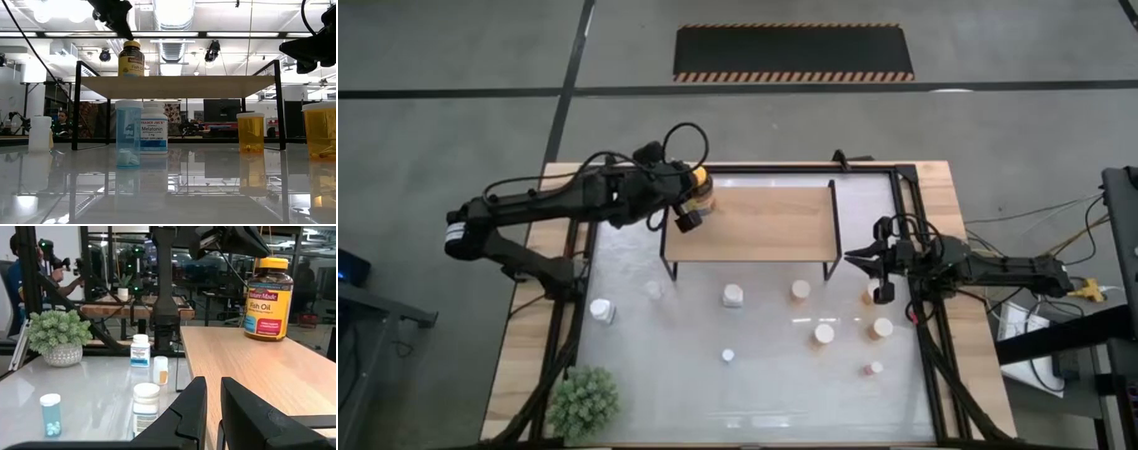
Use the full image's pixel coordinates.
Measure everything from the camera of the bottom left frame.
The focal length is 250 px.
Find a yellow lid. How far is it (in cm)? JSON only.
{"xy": [273, 263], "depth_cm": 42.3}
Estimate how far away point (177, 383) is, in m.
0.581
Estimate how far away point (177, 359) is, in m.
0.747
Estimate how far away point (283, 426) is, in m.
0.065
